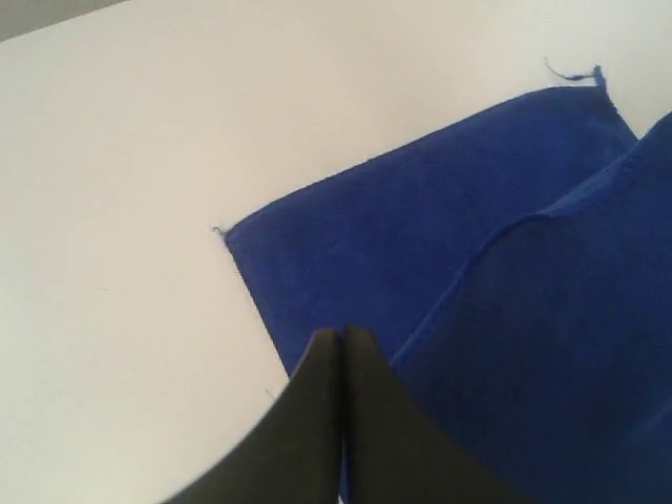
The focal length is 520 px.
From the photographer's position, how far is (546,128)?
366 millimetres

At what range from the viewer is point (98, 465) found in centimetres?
29.2

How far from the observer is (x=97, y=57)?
42.2 centimetres

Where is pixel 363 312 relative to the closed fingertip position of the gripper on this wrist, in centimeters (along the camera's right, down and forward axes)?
(1.6, 1.9, 19.3)

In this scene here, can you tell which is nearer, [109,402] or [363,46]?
[109,402]

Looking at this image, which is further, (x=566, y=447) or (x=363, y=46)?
(x=363, y=46)

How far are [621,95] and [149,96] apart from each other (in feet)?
1.173

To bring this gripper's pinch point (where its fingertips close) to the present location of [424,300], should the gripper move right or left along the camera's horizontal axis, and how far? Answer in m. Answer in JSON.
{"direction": "right", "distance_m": 0.054}

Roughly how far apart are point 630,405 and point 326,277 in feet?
0.604

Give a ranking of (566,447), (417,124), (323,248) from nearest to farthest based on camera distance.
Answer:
(566,447), (323,248), (417,124)

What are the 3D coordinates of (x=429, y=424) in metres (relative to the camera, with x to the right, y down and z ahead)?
(0.014, 0.029, 0.078)

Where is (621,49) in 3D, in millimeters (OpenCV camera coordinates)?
(227, -141, 413)

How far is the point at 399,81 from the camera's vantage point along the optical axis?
407 mm

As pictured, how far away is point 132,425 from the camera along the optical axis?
301 millimetres

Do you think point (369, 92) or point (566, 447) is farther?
point (369, 92)

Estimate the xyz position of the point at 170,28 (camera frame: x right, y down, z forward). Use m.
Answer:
(-0.137, -0.167, 0.435)

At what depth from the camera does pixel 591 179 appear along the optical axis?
0.349m

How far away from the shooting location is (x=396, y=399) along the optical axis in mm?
85

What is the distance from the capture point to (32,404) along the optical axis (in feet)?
1.008

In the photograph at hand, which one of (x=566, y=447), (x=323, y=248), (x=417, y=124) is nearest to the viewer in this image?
(x=566, y=447)

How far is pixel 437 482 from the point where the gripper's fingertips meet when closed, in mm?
58

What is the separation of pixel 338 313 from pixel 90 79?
277 millimetres

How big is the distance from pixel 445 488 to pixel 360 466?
1.2 centimetres

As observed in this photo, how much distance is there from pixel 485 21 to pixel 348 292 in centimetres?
26.8

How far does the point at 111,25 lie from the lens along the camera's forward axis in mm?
437

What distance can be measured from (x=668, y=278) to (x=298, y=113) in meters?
0.269

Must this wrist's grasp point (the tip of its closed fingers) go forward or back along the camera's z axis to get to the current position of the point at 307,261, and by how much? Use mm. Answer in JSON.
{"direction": "forward", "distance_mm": 208}
